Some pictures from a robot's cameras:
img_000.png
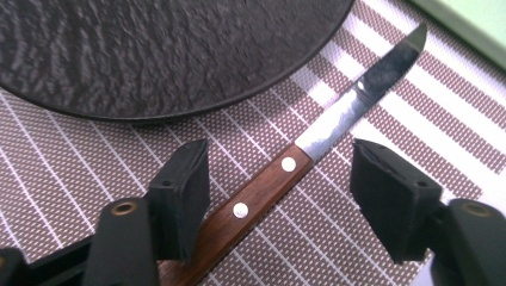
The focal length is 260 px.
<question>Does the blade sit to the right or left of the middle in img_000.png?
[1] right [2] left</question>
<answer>[1] right</answer>
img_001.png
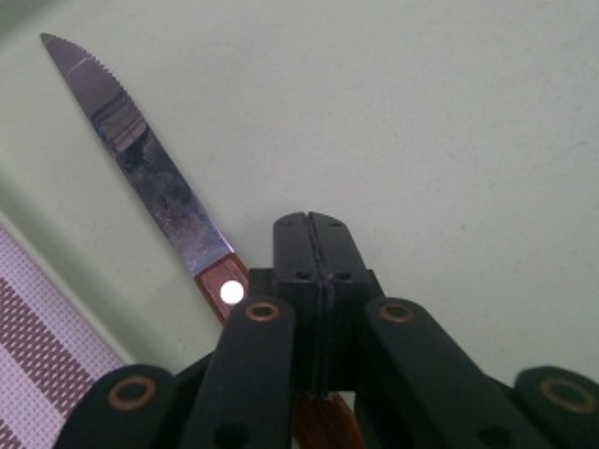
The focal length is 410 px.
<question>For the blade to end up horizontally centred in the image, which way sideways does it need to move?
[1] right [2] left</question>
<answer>[1] right</answer>
